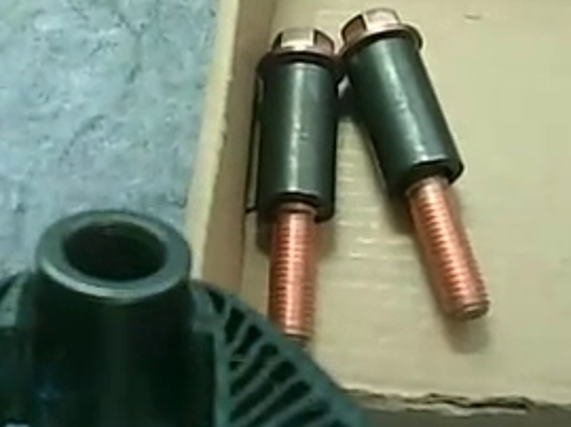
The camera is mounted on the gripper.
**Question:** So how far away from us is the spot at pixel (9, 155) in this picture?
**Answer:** Around 9.3 in.

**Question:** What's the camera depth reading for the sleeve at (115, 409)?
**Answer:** Around 4.6 in.

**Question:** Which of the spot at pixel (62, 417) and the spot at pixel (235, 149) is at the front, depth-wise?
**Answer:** The spot at pixel (62, 417).

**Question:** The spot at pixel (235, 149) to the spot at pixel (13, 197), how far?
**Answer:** Around 2.6 in.

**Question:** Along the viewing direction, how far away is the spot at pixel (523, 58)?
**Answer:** Around 9.7 in.

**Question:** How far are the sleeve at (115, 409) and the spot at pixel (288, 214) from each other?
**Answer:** Around 4.1 in.

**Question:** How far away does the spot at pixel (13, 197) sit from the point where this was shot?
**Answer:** Around 9.1 in.

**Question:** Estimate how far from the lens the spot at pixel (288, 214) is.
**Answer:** Around 8.5 in.

